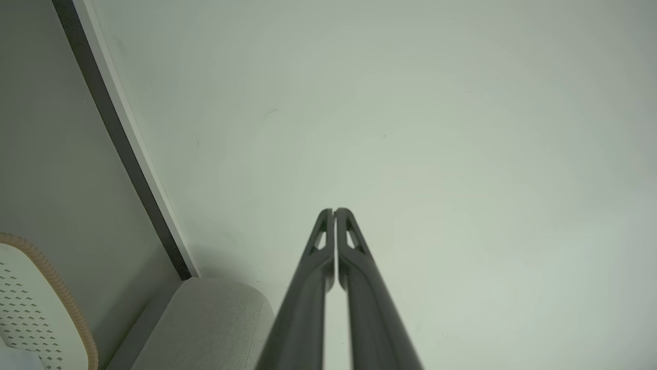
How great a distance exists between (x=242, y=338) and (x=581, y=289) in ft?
3.600

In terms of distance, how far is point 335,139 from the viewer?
21.79 inches

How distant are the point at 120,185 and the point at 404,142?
67.4 cm

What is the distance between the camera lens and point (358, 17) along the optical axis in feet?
1.410

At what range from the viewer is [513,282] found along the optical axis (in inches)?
31.48

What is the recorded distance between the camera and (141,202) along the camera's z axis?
25.70 inches

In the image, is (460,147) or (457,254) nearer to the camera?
(460,147)

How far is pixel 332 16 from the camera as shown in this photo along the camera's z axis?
1.413 ft

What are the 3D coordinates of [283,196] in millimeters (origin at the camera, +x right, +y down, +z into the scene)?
(-116, 6, 643)

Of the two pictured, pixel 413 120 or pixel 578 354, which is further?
pixel 578 354

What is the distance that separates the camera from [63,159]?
0.449m

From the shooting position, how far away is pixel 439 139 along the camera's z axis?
547mm

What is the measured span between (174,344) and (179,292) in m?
0.147

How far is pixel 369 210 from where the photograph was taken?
662mm

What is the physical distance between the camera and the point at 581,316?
901 millimetres

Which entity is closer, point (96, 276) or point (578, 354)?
point (96, 276)

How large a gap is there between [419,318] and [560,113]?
30.82 inches

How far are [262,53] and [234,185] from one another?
31.2cm

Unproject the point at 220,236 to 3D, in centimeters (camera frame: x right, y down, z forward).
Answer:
(-31.3, 12.5, 72.8)

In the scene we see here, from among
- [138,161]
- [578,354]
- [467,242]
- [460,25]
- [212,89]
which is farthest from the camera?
[578,354]

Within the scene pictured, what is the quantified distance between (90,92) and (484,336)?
1.473 m

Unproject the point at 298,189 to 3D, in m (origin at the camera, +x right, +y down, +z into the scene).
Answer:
(-0.073, -0.010, 0.630)

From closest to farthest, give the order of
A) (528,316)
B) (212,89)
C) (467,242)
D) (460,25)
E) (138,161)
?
(460,25) < (212,89) < (138,161) < (467,242) < (528,316)
